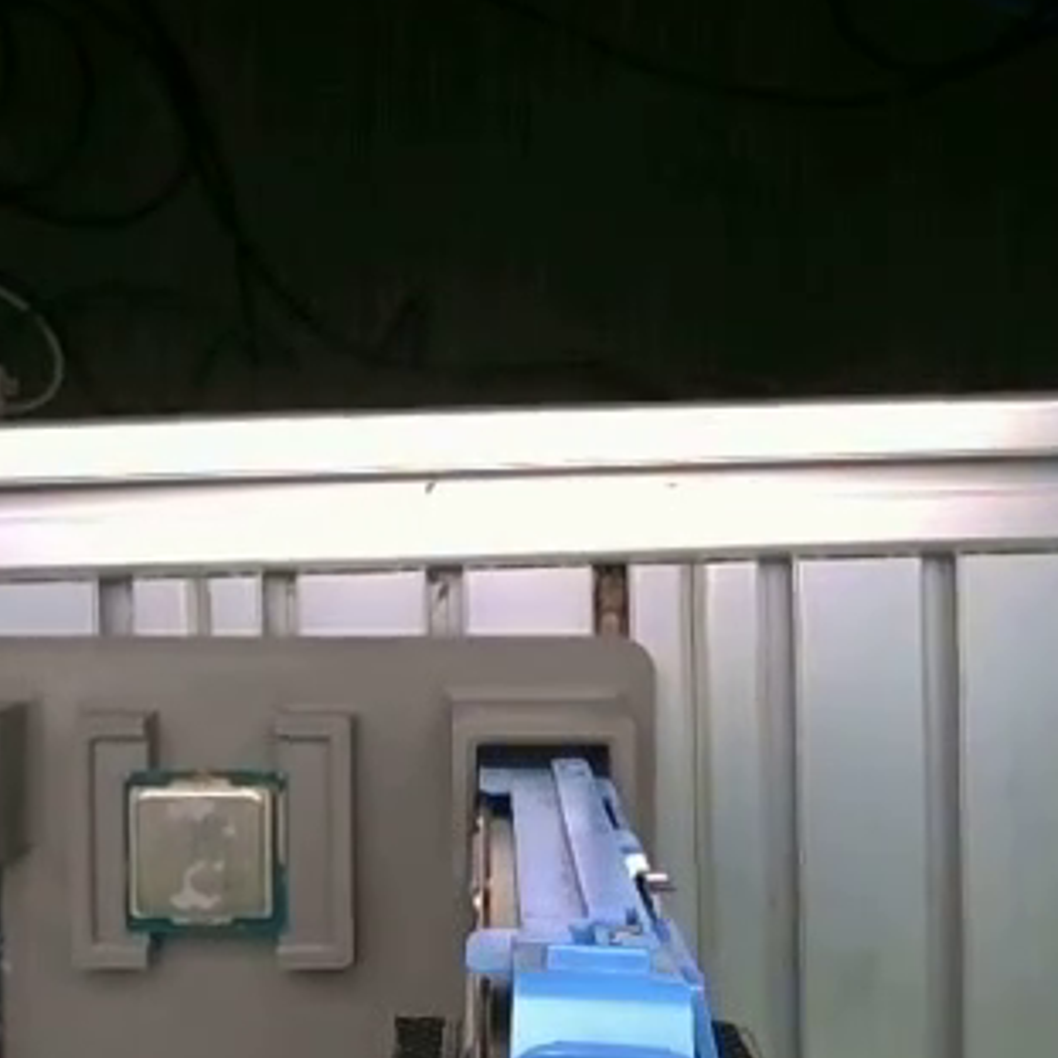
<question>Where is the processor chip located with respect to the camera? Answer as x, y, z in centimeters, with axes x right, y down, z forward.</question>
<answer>(-7.0, 6.2, 30.7)</answer>
